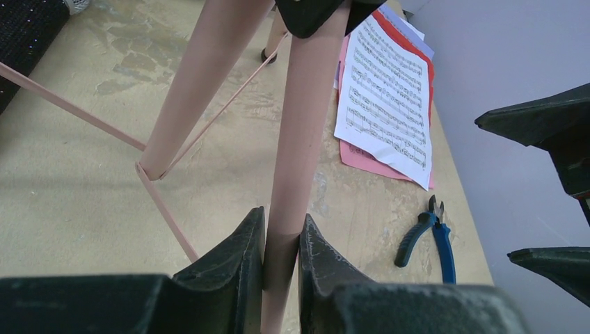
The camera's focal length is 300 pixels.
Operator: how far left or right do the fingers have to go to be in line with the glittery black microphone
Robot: 0.19 m left
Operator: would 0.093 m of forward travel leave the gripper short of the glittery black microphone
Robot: yes
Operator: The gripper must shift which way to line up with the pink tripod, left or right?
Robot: left
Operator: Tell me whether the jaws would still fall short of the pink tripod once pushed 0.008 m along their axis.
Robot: yes
